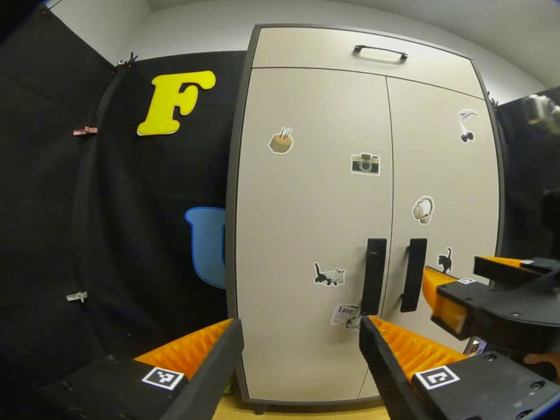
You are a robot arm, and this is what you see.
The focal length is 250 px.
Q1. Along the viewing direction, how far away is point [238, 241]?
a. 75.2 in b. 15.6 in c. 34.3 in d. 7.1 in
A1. b

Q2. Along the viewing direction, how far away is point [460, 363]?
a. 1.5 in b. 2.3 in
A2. b

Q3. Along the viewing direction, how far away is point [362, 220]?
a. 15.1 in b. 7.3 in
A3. a

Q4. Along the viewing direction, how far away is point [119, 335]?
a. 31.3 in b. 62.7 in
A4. a

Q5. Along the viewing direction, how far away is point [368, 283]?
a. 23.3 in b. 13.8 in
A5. b

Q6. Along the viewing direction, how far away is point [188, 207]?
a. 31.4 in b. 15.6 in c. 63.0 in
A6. a

